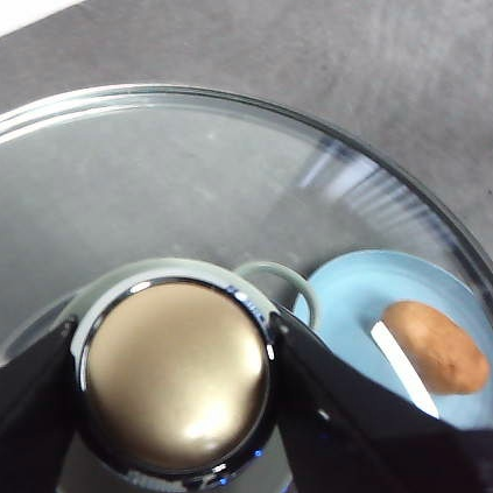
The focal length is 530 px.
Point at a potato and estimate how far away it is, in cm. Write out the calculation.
Position in the image: (449, 363)
Opposite edges: (411, 362), (462, 329)
Apparent size = √((462 − 411)² + (362 − 329)²) = 61 px
Physical size ≈ 5.0 cm
Depth = focal length × physical size ÷ apparent size = 530 × 5.0 ÷ 61 = 43.4 cm
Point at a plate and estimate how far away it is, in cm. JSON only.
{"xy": [358, 282], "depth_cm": 51.0}
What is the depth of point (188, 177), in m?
0.566
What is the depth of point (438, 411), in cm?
45.1
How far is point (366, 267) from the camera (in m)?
0.515
